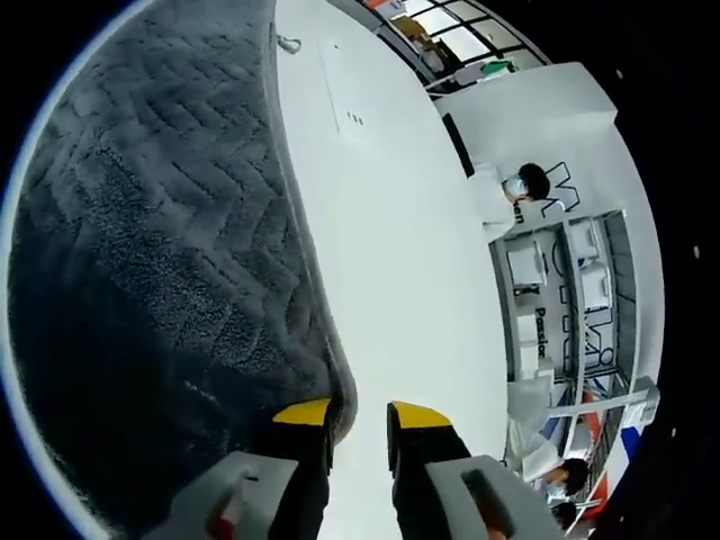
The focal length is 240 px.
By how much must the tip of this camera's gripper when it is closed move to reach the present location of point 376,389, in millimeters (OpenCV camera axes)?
(-1, 21, 38)

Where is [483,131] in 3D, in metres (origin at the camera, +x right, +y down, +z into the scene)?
(1.258, -1.640, 1.827)

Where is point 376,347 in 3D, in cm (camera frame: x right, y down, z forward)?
(1.1, 4.4, 17.6)

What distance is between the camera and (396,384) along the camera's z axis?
18.6 centimetres

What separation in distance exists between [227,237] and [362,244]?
112mm

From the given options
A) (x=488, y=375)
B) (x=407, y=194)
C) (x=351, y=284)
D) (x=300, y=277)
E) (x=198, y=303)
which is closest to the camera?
(x=198, y=303)

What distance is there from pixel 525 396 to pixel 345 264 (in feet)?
6.069

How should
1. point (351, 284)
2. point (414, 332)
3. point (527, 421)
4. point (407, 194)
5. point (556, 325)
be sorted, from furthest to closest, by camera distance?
1. point (556, 325)
2. point (527, 421)
3. point (407, 194)
4. point (414, 332)
5. point (351, 284)

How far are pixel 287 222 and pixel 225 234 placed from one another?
36 millimetres

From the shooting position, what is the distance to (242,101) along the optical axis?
0.325 ft

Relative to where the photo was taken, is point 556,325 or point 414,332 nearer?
point 414,332

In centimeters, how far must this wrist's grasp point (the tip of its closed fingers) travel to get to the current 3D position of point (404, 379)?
7.7

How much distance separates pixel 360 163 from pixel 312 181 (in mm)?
76

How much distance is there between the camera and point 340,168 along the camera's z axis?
0.182m

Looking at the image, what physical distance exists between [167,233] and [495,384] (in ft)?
2.109

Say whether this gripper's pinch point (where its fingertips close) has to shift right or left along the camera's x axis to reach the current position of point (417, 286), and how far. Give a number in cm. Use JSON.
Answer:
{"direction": "right", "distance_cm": 4.7}

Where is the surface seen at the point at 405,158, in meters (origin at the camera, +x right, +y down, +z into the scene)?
(0.061, -0.184, 0.295)

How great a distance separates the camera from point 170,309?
0.218 ft

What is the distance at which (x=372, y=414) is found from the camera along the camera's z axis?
15.8 cm

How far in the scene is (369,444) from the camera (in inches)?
5.89

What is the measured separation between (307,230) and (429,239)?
0.665ft

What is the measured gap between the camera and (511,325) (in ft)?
5.026

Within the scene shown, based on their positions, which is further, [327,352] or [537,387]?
[537,387]

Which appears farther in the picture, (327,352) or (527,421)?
(527,421)

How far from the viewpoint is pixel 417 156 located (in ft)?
1.112

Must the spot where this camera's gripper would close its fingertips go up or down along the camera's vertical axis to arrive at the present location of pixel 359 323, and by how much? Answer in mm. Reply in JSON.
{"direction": "up", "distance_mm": 31}

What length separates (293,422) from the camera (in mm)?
80
